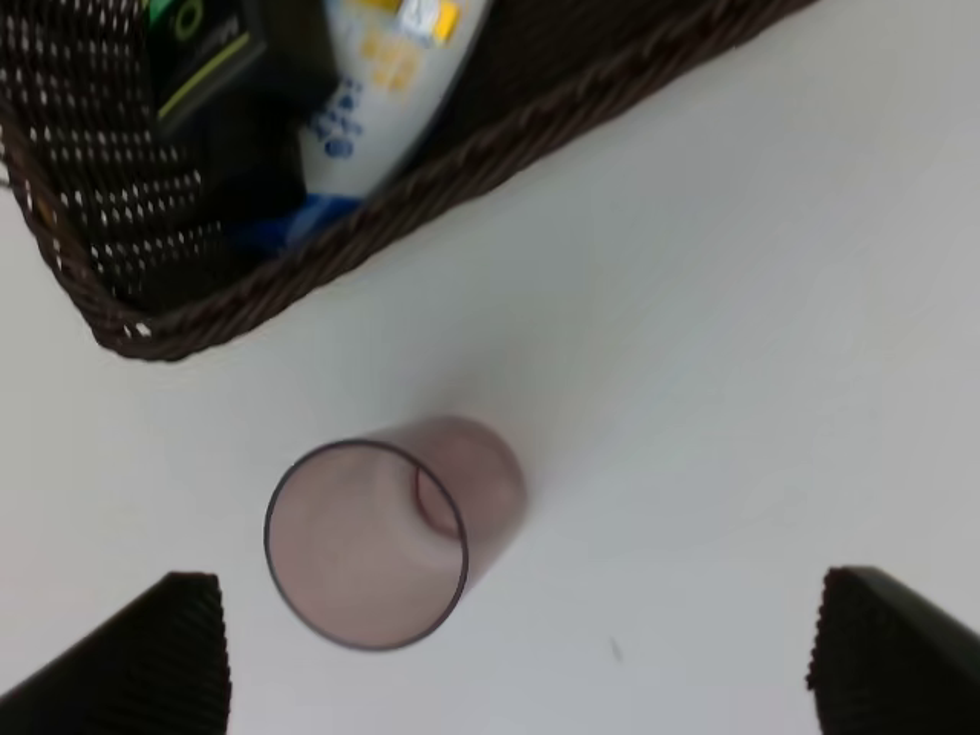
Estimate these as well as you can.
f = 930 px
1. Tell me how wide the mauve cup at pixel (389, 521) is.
A grasp on the mauve cup at pixel (389, 521) requires a jaw opening of about 6.5 centimetres.
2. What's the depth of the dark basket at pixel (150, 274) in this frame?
From the lens, the dark basket at pixel (150, 274) is about 33.6 centimetres away.
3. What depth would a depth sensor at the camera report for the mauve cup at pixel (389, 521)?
Relative to the camera, the mauve cup at pixel (389, 521) sits at a depth of 38.3 centimetres.
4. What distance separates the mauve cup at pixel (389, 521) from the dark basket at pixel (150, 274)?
distance from the mauve cup at pixel (389, 521) to the dark basket at pixel (150, 274) is roughly 13.4 centimetres
